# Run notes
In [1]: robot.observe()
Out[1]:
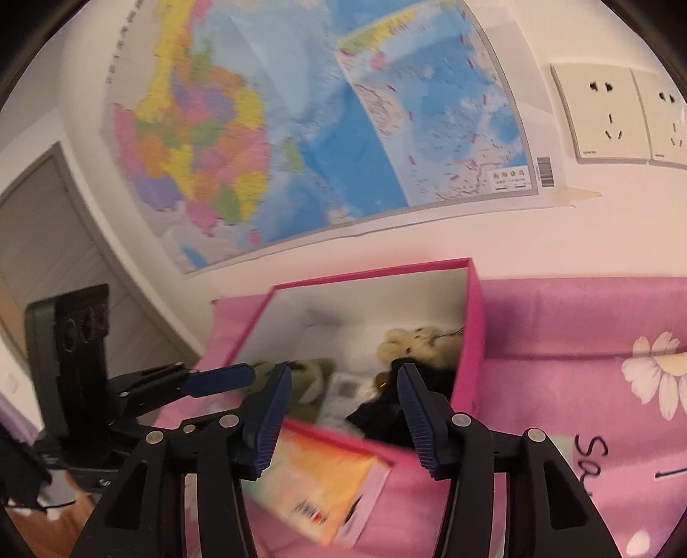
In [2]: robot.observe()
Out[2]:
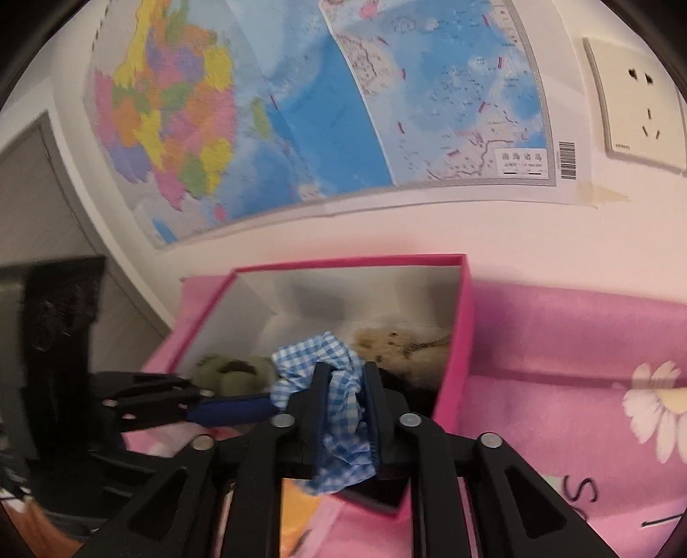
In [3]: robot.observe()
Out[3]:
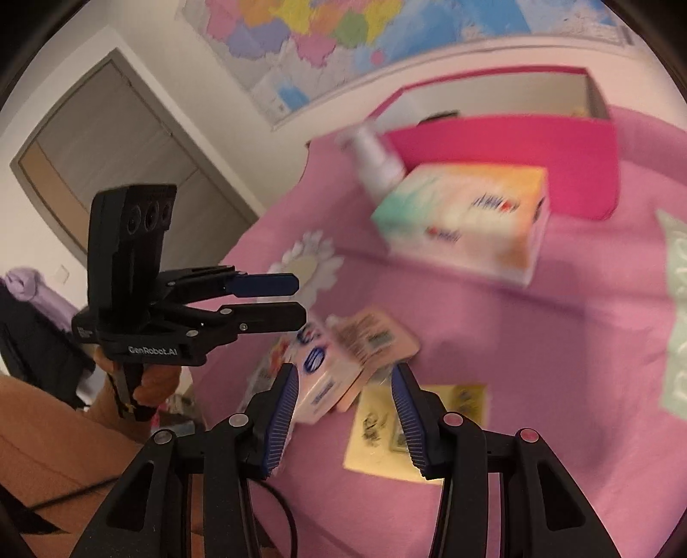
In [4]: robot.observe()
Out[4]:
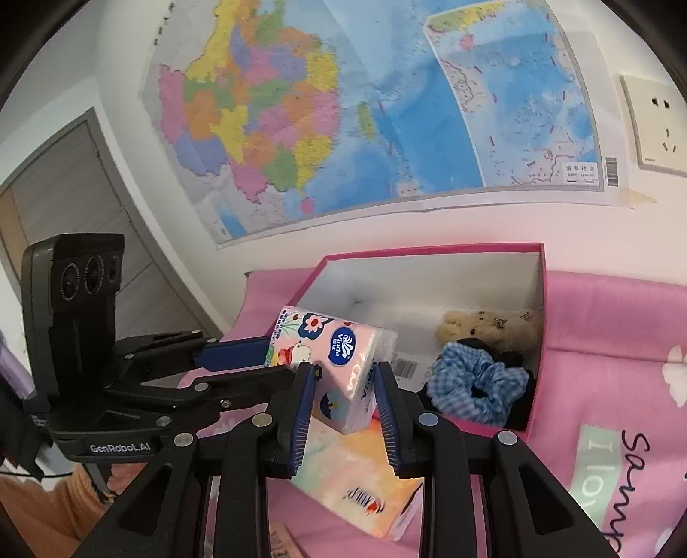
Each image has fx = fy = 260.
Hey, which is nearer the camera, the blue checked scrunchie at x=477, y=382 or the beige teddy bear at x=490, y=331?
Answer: the blue checked scrunchie
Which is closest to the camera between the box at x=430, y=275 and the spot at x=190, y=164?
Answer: the box at x=430, y=275
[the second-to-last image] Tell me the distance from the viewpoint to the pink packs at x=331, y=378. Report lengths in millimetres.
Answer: about 149 mm
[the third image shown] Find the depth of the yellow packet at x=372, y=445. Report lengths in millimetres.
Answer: about 123 mm
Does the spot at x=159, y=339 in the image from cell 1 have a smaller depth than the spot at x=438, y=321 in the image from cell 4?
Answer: no
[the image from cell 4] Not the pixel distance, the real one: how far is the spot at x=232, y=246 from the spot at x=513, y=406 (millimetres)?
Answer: about 729 mm
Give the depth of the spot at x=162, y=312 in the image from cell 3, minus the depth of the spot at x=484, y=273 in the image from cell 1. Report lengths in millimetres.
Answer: -124 mm
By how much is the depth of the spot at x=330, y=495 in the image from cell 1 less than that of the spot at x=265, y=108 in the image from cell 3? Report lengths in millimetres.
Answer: 449 mm
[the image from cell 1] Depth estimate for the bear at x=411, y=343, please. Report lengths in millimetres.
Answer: about 266 mm
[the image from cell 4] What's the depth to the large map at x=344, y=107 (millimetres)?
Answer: about 245 mm
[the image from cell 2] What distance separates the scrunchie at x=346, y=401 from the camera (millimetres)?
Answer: about 106 mm
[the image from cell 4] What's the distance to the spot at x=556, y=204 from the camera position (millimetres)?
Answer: about 184 mm
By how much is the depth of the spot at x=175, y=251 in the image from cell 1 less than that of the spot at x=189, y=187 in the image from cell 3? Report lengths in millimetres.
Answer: 509 mm
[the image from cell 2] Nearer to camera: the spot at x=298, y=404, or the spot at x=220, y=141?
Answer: the spot at x=298, y=404
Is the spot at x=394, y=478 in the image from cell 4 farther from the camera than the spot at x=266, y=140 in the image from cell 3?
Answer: no
